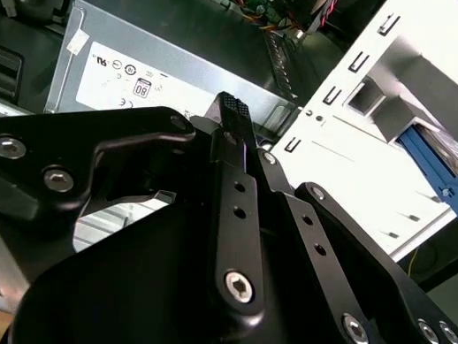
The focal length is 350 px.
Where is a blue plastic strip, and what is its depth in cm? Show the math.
Position in the image: (452, 187)
Edges: (435, 189), (452, 172)
Size in pixels = sqrt((452 - 435)^2 + (189 - 172)^2) = 24 px
Physical size: about 2.0 cm
Distance = focal length * physical size / size in pixels = 350 * 2.0 / 24 = 29.2 cm
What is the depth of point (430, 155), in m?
0.314
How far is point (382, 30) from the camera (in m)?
0.170
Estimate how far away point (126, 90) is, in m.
0.213
